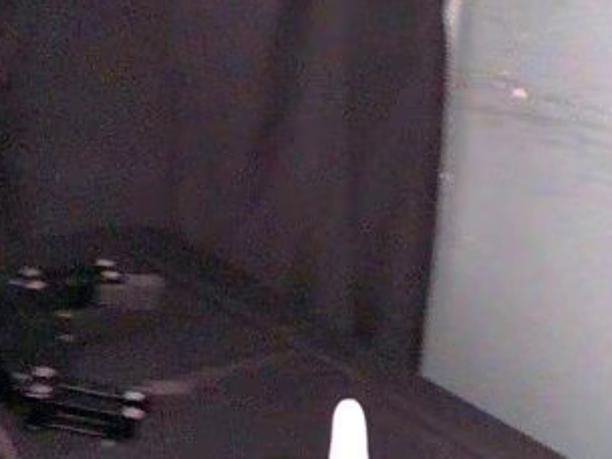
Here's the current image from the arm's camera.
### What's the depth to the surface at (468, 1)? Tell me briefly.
I'd estimate 0.892 metres.

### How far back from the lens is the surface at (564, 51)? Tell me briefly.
Its depth is about 0.811 metres.

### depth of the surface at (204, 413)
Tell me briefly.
It's roughly 0.545 metres from the lens.

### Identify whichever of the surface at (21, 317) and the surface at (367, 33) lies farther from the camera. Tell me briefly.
The surface at (367, 33), I'd say.

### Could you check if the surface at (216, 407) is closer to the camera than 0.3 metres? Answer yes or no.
no

